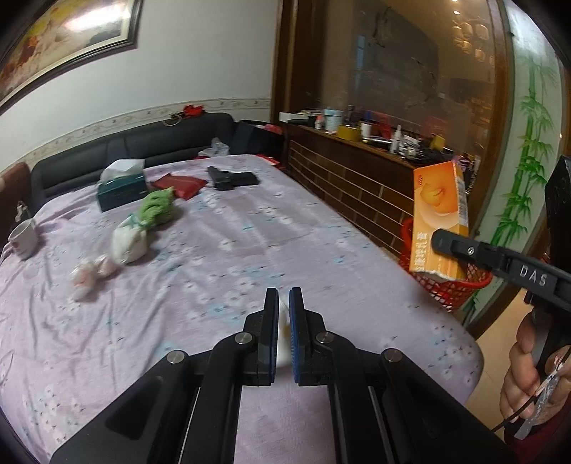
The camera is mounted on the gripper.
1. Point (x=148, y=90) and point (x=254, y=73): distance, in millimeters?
885 mm
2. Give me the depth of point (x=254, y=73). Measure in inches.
57.3 in
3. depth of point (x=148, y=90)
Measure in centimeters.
115.1 cm
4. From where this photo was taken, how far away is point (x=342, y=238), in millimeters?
376 mm
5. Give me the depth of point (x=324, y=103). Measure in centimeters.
122.4 cm
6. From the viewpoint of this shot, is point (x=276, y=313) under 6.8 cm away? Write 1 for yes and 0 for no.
0
